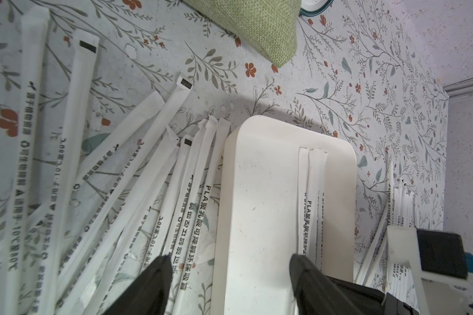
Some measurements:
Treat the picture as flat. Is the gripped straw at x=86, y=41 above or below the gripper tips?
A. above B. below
A. above
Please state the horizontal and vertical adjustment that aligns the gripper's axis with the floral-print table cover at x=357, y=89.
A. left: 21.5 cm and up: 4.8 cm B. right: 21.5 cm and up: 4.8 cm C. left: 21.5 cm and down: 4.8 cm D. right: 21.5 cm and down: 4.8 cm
B. right: 21.5 cm and up: 4.8 cm
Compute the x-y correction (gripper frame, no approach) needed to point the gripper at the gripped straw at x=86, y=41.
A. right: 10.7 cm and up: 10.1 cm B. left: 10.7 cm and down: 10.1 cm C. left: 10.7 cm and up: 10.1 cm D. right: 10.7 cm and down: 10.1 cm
C. left: 10.7 cm and up: 10.1 cm
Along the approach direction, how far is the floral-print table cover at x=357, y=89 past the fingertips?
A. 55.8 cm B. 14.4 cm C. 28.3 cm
C. 28.3 cm
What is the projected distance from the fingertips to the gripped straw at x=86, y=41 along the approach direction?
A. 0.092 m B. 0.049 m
A. 0.092 m
